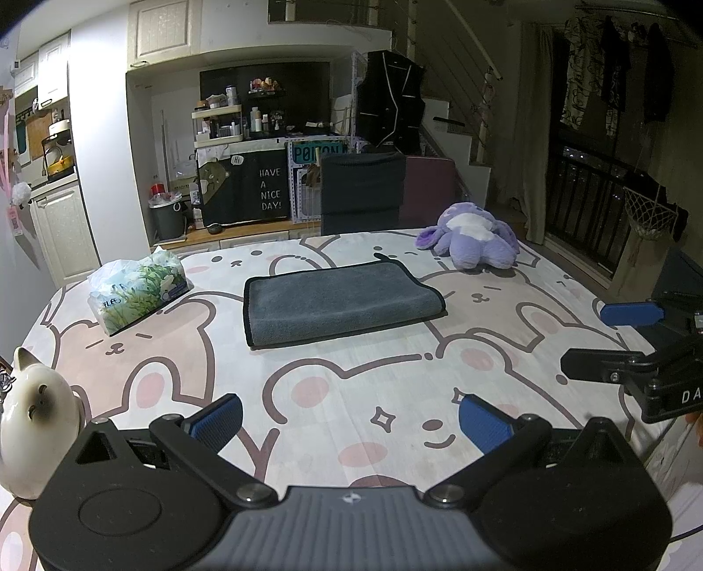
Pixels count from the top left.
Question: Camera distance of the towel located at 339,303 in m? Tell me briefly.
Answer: That's 0.510 m.

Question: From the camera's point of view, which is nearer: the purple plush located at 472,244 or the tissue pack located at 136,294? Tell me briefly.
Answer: The tissue pack is the nearer one.

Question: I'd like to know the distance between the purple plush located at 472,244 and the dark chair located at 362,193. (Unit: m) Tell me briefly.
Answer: About 0.835 m.

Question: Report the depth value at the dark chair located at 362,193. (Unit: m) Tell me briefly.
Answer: Its depth is about 1.323 m.

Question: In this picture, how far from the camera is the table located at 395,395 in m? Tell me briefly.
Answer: 0.381 m.

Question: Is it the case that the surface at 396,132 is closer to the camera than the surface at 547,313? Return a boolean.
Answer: false

